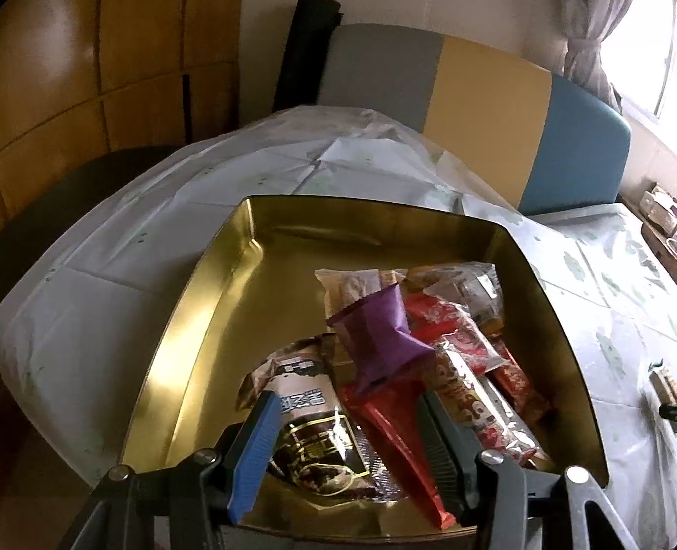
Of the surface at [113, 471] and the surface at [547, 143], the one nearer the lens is the surface at [113, 471].
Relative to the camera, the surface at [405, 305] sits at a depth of 242 mm.
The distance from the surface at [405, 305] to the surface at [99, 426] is 260 mm.
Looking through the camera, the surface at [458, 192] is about 480 mm away.
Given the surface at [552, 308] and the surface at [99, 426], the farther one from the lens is the surface at [552, 308].
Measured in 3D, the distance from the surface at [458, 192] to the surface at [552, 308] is 323 mm.
